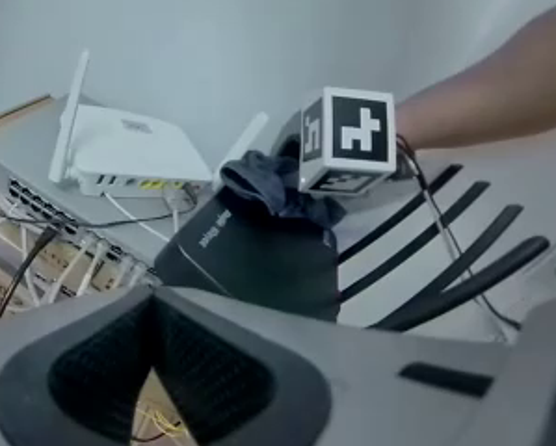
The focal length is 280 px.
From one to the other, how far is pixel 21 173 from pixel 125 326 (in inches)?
8.46

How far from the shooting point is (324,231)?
0.434 m

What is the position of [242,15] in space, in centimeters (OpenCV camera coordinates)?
(-2.6, -27.6, 32.1)

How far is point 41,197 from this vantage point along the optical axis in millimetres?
194

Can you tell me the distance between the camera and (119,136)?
25.7 cm

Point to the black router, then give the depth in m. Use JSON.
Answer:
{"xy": [274, 249], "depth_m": 0.307}

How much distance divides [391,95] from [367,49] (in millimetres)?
181

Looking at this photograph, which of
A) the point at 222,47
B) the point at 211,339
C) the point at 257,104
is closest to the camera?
the point at 211,339

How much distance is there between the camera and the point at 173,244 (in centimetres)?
22.1

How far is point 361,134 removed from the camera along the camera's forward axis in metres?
0.231

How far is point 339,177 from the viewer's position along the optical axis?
0.249m

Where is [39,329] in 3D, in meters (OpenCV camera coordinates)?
(-0.062, 0.036, 0.061)

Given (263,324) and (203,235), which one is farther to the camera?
(203,235)

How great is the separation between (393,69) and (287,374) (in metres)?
0.428

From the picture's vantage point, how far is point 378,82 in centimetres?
39.2

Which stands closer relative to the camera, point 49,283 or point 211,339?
point 211,339

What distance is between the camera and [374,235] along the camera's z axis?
405 millimetres

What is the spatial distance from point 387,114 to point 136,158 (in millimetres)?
238
